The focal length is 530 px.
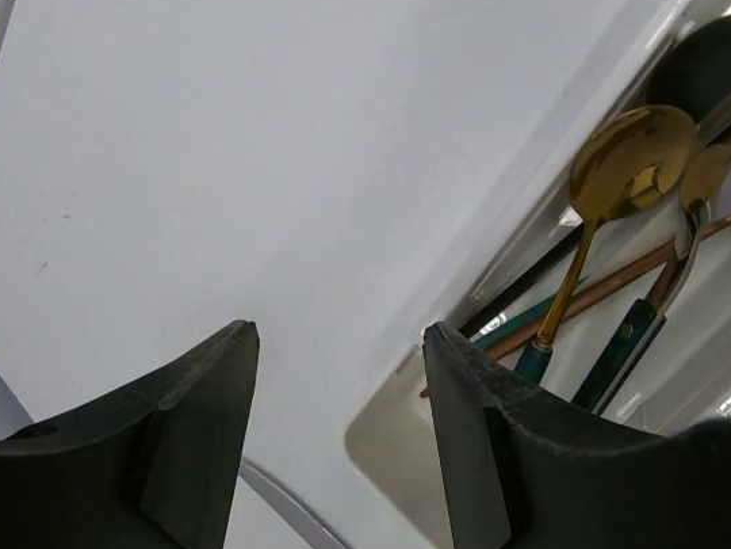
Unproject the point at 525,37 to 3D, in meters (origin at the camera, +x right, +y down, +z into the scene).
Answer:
(0.071, -0.105, 0.234)

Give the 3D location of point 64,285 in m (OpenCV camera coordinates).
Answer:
(-0.236, 0.008, 0.409)

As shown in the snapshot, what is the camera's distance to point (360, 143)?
27.7 centimetres

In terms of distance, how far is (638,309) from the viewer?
19.8 cm

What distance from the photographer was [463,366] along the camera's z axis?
105 mm

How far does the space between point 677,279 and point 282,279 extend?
0.664 feet

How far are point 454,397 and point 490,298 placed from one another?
140mm

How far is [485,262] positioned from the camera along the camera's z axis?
0.193 metres

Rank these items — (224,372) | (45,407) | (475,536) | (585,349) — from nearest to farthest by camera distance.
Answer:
1. (475,536)
2. (224,372)
3. (585,349)
4. (45,407)

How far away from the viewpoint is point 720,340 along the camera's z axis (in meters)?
0.208

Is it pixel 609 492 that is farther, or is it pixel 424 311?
pixel 424 311

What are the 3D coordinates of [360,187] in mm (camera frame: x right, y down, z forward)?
(-3, -46, 280)

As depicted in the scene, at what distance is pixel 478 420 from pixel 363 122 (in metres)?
0.217

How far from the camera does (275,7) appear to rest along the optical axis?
0.955ft

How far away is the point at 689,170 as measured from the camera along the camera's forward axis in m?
0.176

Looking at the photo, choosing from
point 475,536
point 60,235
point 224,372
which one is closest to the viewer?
point 475,536

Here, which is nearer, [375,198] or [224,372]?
[224,372]

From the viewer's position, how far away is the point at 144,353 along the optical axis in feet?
1.231

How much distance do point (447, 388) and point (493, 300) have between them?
0.442 ft

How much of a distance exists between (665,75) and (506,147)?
75 millimetres

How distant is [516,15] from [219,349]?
202 mm

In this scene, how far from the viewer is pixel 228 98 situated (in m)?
0.314

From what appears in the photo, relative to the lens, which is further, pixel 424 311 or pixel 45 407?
pixel 45 407
